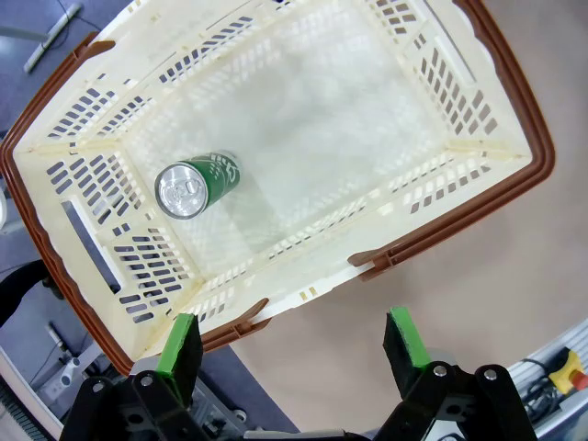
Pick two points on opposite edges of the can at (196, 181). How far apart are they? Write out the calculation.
True size: about 4.4 cm
Endpoints: (186, 160), (209, 206)
Size in the image = sqrt((209 - 186)^2 + (206 - 160)^2) = 51 px
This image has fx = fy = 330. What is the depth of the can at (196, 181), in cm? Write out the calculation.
Depth = focal length * true size / size in the image = 330 * 4.4 / 51 = 28.5 cm
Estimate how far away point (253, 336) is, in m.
0.465
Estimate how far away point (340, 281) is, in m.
0.215
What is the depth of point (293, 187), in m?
0.400
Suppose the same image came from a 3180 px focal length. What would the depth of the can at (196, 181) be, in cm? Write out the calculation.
Depth = focal length * true size / size in the image = 3180 * 4.4 / 51 = 274.4 cm
